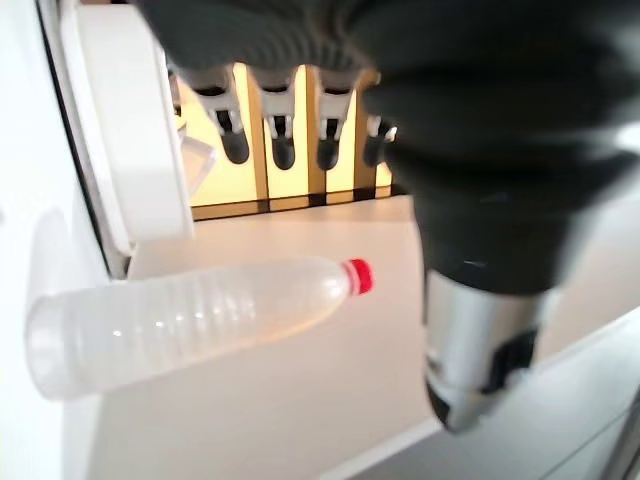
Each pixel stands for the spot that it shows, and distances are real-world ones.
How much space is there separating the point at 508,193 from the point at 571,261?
25mm

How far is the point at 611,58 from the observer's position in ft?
0.147

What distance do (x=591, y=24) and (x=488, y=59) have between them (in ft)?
0.043

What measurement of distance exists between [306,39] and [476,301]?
2.79 inches

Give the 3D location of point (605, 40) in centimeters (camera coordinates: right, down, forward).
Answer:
(3.9, -3.1, 4.4)

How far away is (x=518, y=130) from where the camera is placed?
53 millimetres

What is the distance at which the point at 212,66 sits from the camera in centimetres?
8.5

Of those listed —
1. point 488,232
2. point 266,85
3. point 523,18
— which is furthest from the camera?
point 266,85

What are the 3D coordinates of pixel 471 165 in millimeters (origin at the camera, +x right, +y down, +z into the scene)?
(28, -18, 61)

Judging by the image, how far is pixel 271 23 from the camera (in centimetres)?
6.4

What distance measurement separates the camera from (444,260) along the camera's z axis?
0.254 ft

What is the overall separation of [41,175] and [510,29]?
8.42 inches

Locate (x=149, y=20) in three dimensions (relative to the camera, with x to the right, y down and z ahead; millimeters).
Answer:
(-39, -52, 69)

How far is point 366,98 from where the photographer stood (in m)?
0.067

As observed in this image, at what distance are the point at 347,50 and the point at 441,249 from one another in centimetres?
4.8

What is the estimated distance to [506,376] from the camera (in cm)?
8.9

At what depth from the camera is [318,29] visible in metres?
0.063

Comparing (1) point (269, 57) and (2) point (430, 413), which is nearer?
(1) point (269, 57)

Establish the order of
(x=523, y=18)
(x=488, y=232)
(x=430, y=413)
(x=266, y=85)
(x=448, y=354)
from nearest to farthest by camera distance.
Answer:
1. (x=523, y=18)
2. (x=488, y=232)
3. (x=448, y=354)
4. (x=266, y=85)
5. (x=430, y=413)

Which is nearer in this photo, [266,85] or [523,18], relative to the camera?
[523,18]

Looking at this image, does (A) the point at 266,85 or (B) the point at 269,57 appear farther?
(A) the point at 266,85

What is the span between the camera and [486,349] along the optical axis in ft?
0.276

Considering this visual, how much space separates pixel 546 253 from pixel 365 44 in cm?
5.5
